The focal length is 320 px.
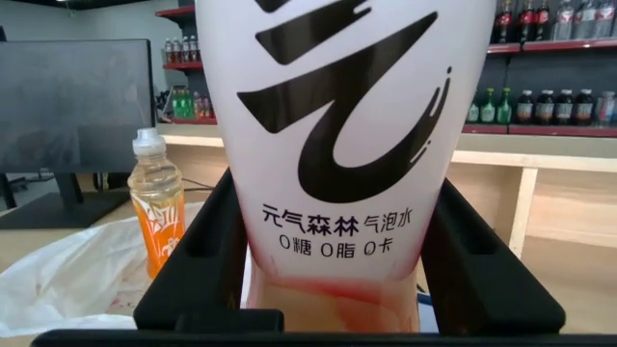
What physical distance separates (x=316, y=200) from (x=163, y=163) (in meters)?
0.40

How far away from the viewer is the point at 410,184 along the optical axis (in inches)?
2.80

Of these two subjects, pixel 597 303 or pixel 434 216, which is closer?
pixel 434 216

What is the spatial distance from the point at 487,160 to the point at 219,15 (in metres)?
0.49

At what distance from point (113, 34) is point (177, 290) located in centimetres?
288.6

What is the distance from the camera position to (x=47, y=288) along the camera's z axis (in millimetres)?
397

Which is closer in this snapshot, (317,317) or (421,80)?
(421,80)

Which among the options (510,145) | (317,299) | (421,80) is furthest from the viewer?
(510,145)

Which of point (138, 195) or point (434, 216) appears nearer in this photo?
point (434, 216)

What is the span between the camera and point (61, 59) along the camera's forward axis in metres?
0.66

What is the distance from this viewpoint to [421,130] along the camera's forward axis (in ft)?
0.21

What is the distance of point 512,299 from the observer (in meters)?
0.06

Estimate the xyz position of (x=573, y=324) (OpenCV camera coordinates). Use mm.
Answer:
(313, 181, 364)

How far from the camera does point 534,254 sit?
0.49m

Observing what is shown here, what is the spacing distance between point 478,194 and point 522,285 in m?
0.56

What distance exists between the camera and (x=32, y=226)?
2.254ft

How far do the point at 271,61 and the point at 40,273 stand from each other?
0.51 metres

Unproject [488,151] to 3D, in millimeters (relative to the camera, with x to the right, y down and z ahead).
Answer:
(269, -28, 463)

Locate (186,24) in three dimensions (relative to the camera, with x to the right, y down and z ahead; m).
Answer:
(-0.826, -1.006, 2.147)

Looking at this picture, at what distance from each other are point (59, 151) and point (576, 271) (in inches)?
38.32

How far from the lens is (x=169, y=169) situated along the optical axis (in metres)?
0.42

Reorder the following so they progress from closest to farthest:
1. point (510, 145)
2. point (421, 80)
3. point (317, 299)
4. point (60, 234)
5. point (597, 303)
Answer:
1. point (421, 80)
2. point (317, 299)
3. point (597, 303)
4. point (510, 145)
5. point (60, 234)

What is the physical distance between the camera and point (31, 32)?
2417 mm
